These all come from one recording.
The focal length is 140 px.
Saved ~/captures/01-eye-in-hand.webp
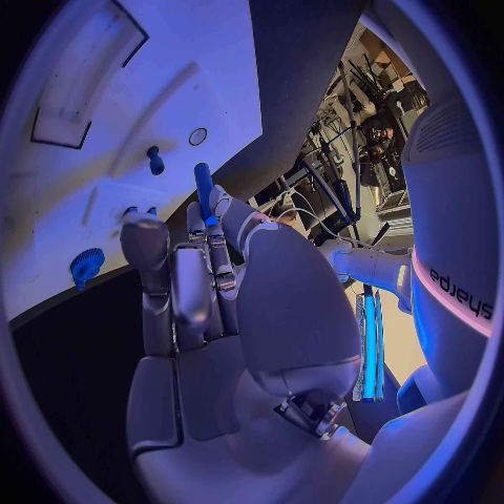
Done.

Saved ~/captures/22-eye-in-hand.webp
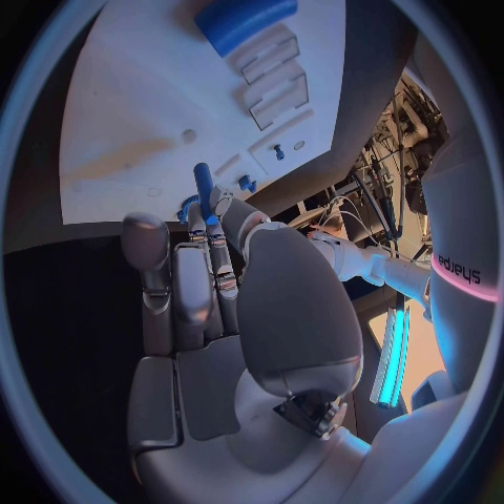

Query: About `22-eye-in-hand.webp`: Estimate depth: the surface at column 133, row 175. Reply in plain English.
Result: The depth of the surface at column 133, row 175 is 0.140 meters.
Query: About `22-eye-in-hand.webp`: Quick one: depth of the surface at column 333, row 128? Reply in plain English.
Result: Relative to the camera, the surface at column 333, row 128 sits at a depth of 0.206 meters.
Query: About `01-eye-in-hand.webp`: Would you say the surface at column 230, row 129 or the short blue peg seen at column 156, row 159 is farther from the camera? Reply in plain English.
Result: Ranking the surface at column 230, row 129 and the short blue peg seen at column 156, row 159 by depth, the farther comes out as the surface at column 230, row 129.
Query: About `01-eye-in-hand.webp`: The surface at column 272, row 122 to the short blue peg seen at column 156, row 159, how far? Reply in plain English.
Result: As the crow flies, the surface at column 272, row 122 to the short blue peg seen at column 156, row 159 is 0.192 meters.
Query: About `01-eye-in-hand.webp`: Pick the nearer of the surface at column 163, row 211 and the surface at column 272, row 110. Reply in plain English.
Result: Looking at the surface at column 163, row 211 and the surface at column 272, row 110, what sits nearer the lens is the surface at column 272, row 110.
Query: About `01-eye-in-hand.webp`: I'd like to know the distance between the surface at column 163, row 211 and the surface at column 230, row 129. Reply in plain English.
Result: The distance from the surface at column 163, row 211 to the surface at column 230, row 129 is 0.158 meters.
